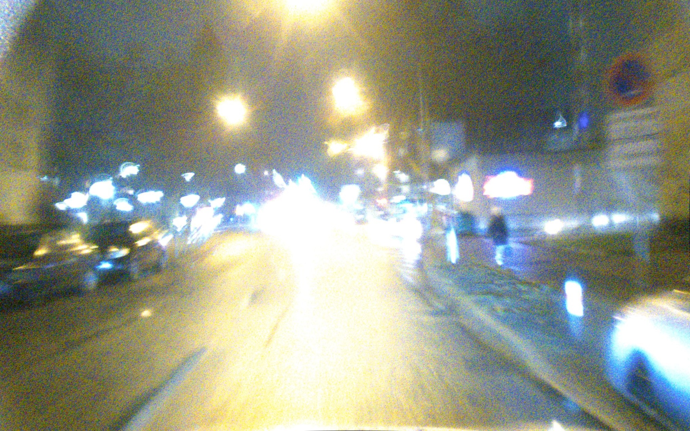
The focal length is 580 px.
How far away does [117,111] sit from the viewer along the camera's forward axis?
48429 millimetres

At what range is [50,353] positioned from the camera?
6.50 m

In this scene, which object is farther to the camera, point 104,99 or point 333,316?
point 104,99

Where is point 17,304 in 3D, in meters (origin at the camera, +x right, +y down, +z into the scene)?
(-5.72, 1.52, 9.98)

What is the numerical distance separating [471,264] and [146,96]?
45886 mm

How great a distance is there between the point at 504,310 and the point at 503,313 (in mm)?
290

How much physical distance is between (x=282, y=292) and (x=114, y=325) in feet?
12.4

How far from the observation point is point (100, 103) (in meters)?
49.2

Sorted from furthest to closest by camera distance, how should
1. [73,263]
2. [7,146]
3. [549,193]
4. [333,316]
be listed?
[7,146] > [549,193] > [73,263] > [333,316]

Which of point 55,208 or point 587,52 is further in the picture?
point 55,208

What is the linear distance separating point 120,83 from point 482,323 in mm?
49613

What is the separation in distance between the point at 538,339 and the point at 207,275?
9.53m

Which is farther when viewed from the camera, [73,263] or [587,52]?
[73,263]

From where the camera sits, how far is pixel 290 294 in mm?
10613

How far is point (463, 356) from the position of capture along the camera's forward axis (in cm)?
625

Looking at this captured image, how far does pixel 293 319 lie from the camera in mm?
8259

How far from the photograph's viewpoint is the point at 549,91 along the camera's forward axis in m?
6.68

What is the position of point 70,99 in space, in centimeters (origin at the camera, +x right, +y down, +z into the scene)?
(-2456, -940, 5086)

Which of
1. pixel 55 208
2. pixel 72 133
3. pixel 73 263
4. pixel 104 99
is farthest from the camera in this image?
pixel 72 133

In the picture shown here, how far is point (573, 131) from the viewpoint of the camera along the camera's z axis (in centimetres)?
667

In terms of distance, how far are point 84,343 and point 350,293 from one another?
16.5 feet

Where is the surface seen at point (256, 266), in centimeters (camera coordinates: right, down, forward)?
(-267, 147, 1637)

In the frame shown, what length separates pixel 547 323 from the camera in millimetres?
6810
